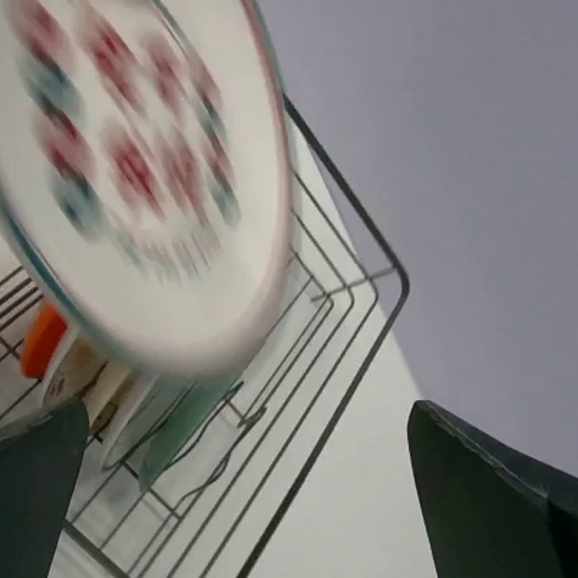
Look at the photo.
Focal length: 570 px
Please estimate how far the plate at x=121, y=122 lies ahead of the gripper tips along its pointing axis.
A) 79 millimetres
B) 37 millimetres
A) 79 millimetres
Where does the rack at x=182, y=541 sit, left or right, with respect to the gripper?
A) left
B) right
A) left
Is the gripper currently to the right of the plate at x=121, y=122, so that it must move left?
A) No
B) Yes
B) Yes
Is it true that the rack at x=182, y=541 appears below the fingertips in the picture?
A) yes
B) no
A) yes
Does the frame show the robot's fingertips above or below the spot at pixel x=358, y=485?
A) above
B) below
A) above
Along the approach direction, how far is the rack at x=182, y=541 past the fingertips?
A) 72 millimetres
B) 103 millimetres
B) 103 millimetres
